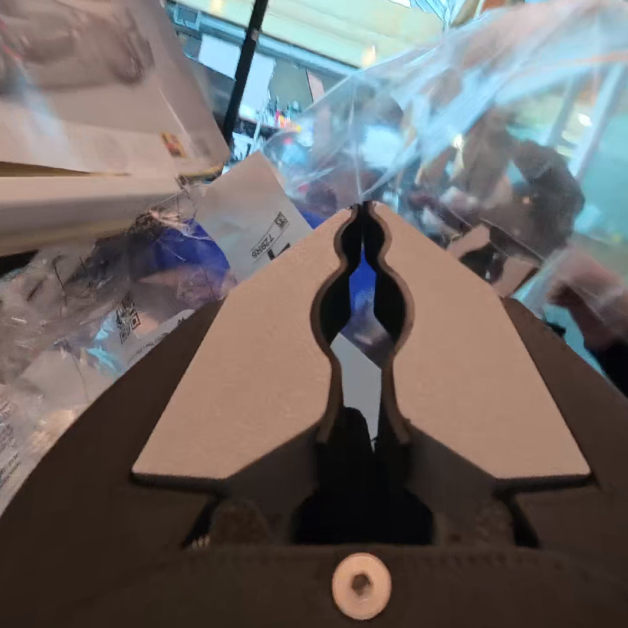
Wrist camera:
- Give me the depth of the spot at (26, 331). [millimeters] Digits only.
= 286
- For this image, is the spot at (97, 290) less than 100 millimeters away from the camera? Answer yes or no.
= No
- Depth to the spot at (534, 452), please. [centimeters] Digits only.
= 6.6
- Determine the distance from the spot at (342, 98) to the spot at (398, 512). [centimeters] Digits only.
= 23.9
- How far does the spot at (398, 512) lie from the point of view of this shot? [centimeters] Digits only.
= 30.0
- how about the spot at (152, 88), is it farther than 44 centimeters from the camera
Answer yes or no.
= No
